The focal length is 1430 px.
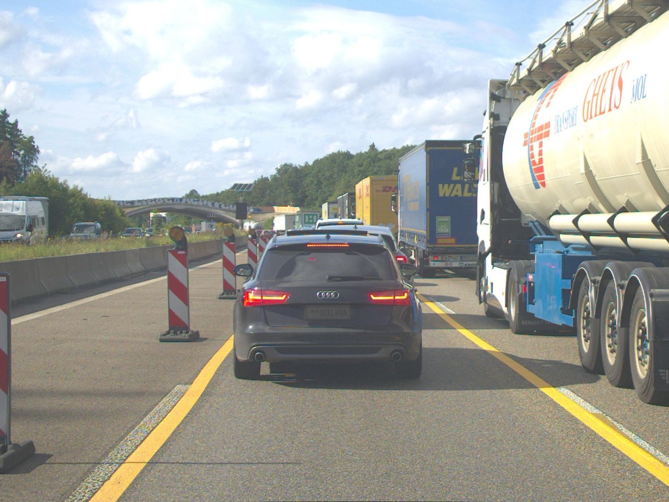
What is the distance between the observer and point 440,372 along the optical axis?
49.6ft

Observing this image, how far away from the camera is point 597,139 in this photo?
567 inches

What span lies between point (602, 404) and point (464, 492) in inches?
172

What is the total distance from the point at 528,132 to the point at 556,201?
71.8 inches

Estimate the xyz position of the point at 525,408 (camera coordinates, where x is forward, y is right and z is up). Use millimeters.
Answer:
(12117, 1622, -1321)

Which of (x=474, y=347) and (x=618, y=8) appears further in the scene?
(x=474, y=347)

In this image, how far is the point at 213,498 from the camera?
8080mm

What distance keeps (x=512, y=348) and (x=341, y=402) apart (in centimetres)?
610

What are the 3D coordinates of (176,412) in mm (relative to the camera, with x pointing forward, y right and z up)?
(11712, -1290, -1309)

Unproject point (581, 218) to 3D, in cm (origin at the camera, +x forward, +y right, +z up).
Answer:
(1634, 283, 37)

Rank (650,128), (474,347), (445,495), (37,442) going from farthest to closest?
(474,347) → (650,128) → (37,442) → (445,495)

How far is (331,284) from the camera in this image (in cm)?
1331

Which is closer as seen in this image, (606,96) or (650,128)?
(650,128)

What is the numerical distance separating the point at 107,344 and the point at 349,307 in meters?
5.97

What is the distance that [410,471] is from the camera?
353 inches

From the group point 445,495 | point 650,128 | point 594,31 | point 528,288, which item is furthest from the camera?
point 528,288

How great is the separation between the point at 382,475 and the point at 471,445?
4.97 feet

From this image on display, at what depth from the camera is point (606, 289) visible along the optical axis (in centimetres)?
1420

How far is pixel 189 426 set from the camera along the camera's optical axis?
10.9 m

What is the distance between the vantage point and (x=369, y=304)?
13.3m

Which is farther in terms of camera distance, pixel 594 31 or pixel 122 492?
pixel 594 31

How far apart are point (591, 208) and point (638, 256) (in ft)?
5.15

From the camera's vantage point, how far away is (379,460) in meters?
9.36
